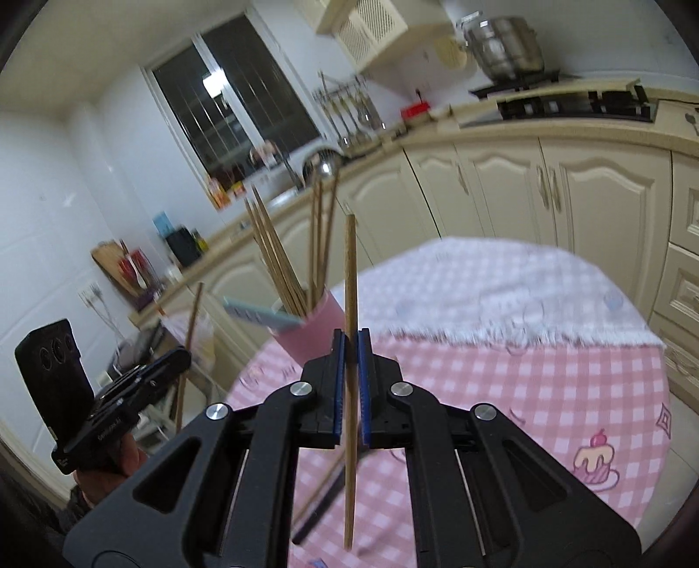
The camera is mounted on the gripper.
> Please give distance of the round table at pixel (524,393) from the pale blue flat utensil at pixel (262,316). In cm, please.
24.5 centimetres
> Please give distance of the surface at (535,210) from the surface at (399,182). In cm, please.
74.0 centimetres
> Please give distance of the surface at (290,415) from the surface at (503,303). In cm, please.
28.2 centimetres
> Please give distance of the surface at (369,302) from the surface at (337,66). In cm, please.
182.4 centimetres
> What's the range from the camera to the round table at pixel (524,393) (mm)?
183 millimetres
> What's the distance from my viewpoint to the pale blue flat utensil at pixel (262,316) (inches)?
9.0 inches
